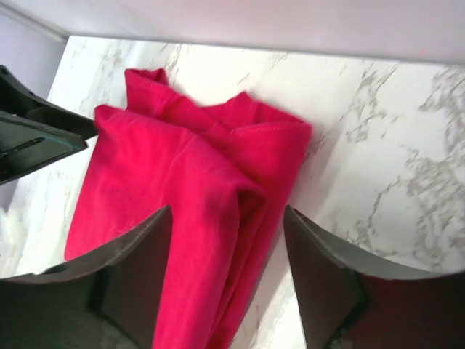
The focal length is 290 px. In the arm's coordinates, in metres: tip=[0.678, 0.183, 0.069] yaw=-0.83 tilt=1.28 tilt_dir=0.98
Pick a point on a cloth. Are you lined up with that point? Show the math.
Cloth: pixel (221, 163)
Where the gripper would land if lowered straight down: (227, 214)
Offset right in the picture ≈ -0.008 m
Offset up in the picture ≈ 0.032 m
Picture right, in the arm's axes = (cos(yaw), sin(yaw)) = (cos(-0.83), sin(-0.83)) = (0.675, -0.738)
Picture up, in the arm's axes = (-sin(yaw), cos(yaw)) = (0.738, 0.675)
Move = offset right × picture right + offset up × picture up = -0.008 × (0.675, -0.738) + 0.032 × (0.738, 0.675) = (0.018, 0.028) m
New position = tip + move = (0.678, 0.183) + (0.018, 0.028) = (0.696, 0.211) m
Distance to move = √(0.018² + 0.028²) = 0.033 m
Lined up (within 0.02 m)? 0.033 ≥ 0.02, so no
